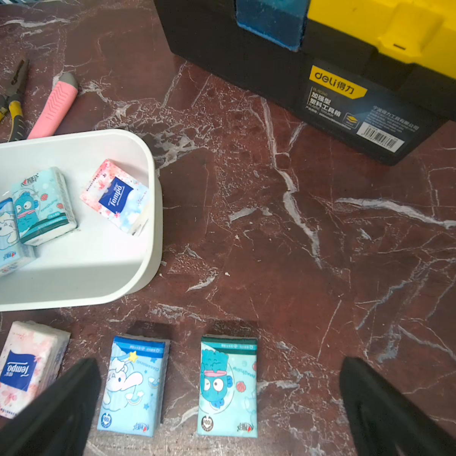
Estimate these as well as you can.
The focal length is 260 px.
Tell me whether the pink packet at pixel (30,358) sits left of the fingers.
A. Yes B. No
A

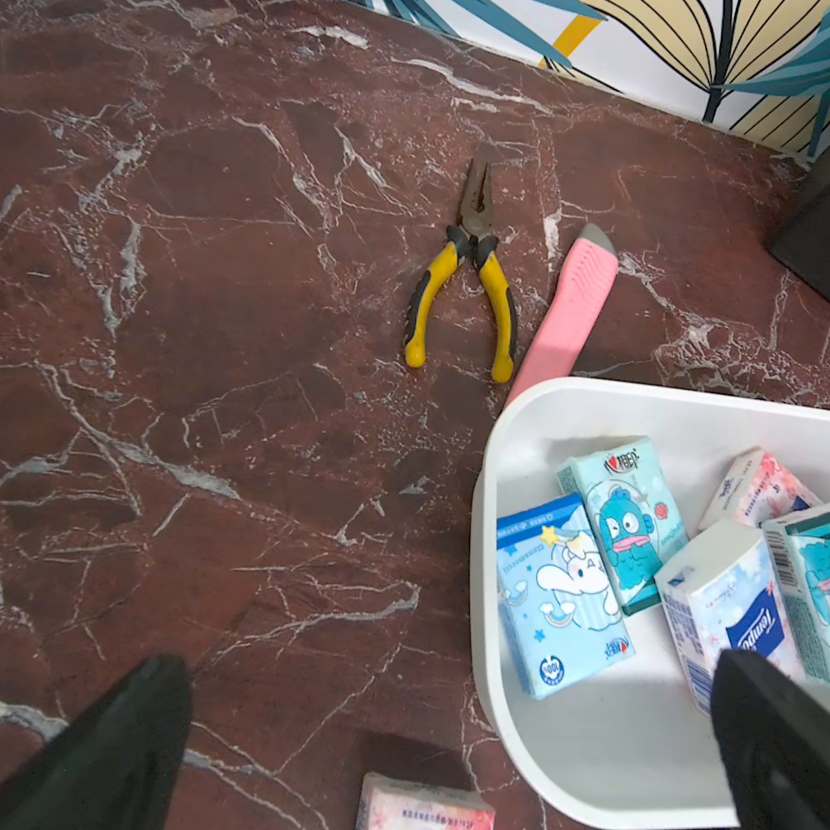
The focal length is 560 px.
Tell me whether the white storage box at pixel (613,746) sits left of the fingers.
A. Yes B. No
B

